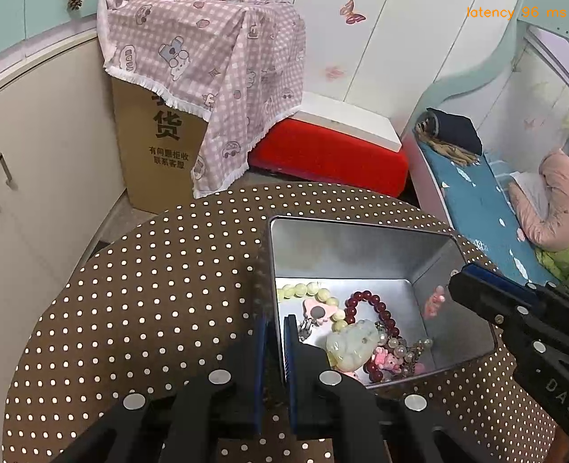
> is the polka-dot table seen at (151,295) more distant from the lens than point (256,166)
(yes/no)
no
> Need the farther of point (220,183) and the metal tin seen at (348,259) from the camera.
Point (220,183) sits farther back.
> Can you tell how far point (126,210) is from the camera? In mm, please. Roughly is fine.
1073 mm or so.
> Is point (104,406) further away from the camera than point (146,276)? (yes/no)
no
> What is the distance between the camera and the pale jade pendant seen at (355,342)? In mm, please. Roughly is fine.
Around 165 mm.
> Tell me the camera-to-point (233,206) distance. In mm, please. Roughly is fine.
Point (233,206) sits about 241 mm away.
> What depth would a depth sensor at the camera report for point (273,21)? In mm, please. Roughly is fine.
It's 668 mm away.
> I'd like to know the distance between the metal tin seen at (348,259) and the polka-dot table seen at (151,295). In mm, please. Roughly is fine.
Roughly 141 mm in a straight line.
